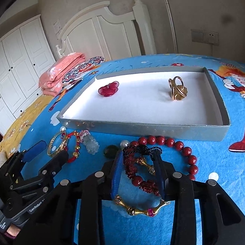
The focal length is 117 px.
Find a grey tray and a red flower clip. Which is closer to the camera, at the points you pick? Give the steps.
Grey tray: at (141, 130), depth ≈ 14.9 cm
Red flower clip: at (108, 90), depth ≈ 24.4 cm
Compare the depths: 14.9 < 24.4
Answer: grey tray
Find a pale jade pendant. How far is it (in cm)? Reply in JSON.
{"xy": [90, 144], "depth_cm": 15.9}
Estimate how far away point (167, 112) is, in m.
0.180
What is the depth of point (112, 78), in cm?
29.3
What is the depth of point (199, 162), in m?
0.117
